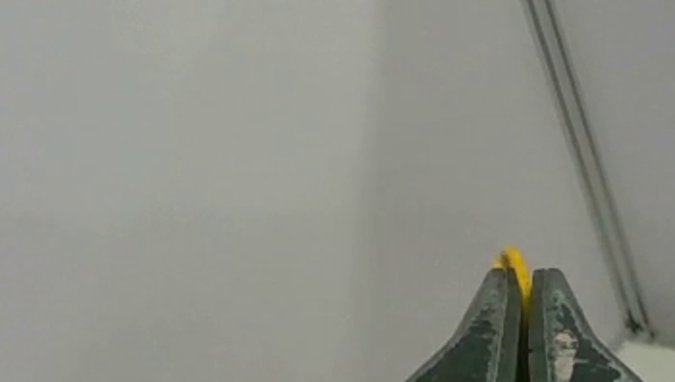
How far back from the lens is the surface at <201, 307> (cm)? 76.7 centimeters, roughly.
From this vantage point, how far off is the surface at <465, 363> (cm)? Estimated at 9.8 centimeters.
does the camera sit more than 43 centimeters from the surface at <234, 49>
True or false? true
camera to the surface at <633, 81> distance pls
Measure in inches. Roughly 38.4 inches from the viewpoint.
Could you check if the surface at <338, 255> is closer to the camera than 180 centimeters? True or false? true
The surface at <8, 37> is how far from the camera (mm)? It's roughly 665 millimeters from the lens.
